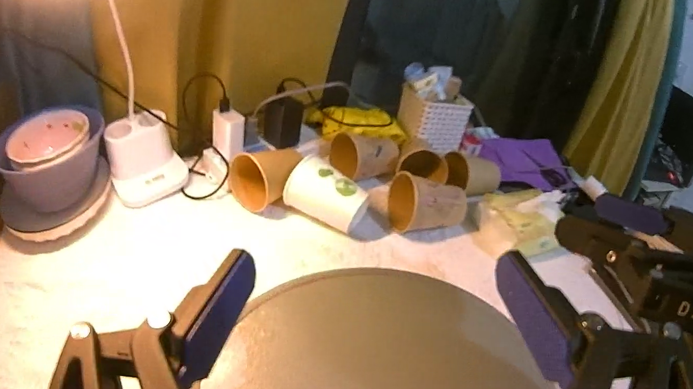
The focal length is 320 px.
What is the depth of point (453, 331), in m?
0.27
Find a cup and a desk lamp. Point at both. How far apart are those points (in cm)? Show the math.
Cup: at (420, 203), depth ~ 34.9 cm
Desk lamp: at (148, 170), depth ~ 33.1 cm
Offset across the image ~ 34.0 cm
Depth offset = 34.9 - 33.1 = 1.8 cm
Total distance = sqrt(offset across the image**2 + depth offset**2) = sqrt(34.0**2 + 1.8**2) = 34.0 cm
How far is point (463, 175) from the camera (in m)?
0.44
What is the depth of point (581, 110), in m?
0.92
